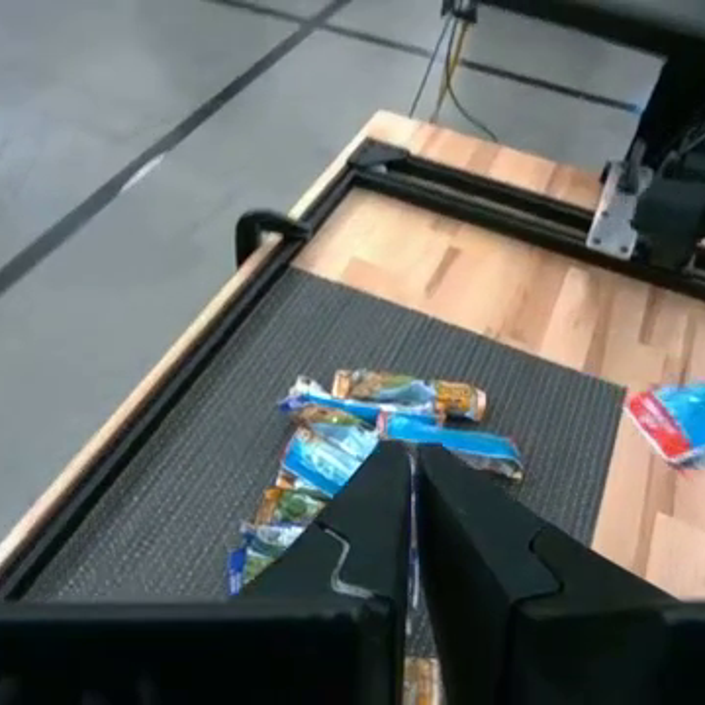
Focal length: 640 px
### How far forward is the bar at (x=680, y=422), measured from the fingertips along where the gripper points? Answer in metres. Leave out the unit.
0.126

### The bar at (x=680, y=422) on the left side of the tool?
No

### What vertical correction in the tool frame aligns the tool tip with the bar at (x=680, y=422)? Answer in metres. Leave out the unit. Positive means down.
0.051

